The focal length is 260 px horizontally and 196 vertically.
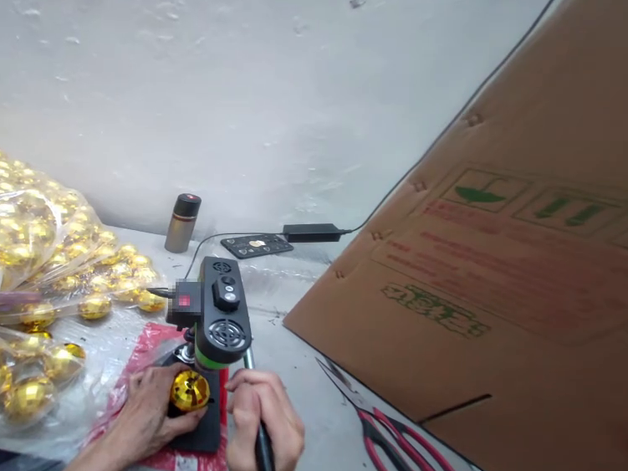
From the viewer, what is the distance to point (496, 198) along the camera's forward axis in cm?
39.3

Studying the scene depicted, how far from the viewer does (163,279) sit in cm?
47.0

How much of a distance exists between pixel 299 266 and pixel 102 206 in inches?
24.59

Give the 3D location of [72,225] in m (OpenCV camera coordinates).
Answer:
(-0.433, -0.021, 0.368)

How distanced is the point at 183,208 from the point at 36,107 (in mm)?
497

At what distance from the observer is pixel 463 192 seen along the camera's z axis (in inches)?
15.67

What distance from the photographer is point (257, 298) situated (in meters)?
0.615

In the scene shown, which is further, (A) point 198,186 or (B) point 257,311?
(A) point 198,186

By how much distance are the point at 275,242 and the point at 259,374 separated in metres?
0.408

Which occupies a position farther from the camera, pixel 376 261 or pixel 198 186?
pixel 198 186

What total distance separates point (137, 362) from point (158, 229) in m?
0.528

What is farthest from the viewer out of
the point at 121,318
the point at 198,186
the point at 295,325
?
the point at 198,186

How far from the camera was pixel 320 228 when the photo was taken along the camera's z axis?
2.336ft

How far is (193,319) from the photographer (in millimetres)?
255

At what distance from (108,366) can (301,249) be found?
601 mm

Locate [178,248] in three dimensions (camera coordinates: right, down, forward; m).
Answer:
(-0.330, 0.048, 0.627)

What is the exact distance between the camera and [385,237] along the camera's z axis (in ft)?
1.469

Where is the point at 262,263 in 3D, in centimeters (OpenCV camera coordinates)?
(-9.3, 7.4, 53.9)

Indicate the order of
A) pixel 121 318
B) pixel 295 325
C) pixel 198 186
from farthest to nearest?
pixel 198 186 → pixel 295 325 → pixel 121 318

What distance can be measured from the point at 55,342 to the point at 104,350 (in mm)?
81

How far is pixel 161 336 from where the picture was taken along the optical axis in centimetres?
39.1

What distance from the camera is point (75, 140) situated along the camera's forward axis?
48.0 cm

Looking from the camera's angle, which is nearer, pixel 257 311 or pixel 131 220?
pixel 257 311
